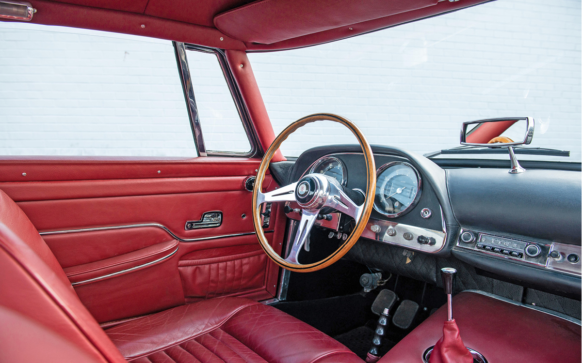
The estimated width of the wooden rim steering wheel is 36.4 centimeters.
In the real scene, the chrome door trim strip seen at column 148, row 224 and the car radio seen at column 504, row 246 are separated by 84.3 centimeters, point to point.
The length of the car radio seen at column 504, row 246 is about 18.2 centimeters.
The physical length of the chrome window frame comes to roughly 38.2 centimeters.
